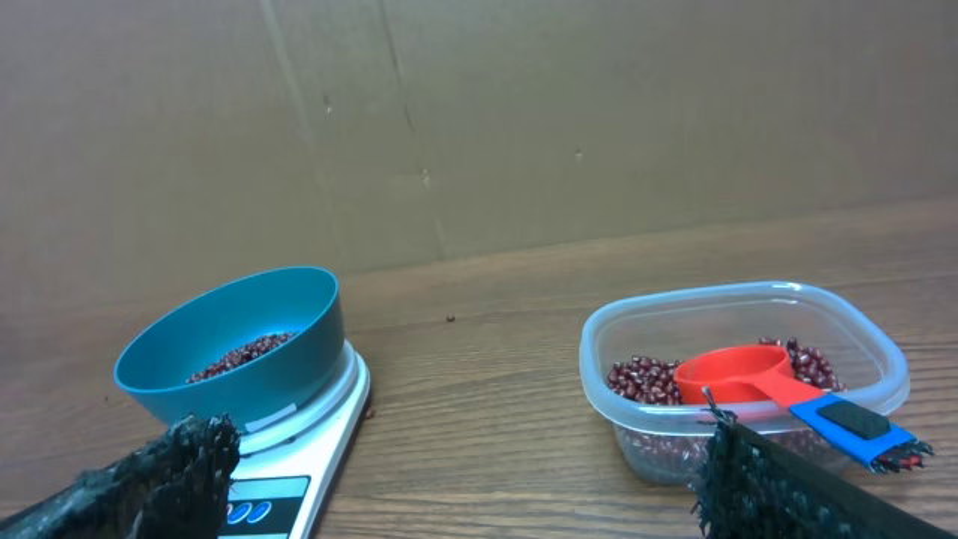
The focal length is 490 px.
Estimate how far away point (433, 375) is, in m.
0.429
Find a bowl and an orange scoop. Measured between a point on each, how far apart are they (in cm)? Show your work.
Bowl: pixel (280, 300), depth: about 45.2 cm
Orange scoop: pixel (746, 373), depth: about 27.4 cm
Difference in the image plane: about 33.7 cm
Depth difference = 45.2 - 27.4 = 17.8 cm
Total distance = sqrt(difference in the image plane^2 + depth difference^2) = sqrt(33.7^2 + 17.8^2) = 38.1 cm
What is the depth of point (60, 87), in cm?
63.2
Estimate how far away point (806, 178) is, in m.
0.550
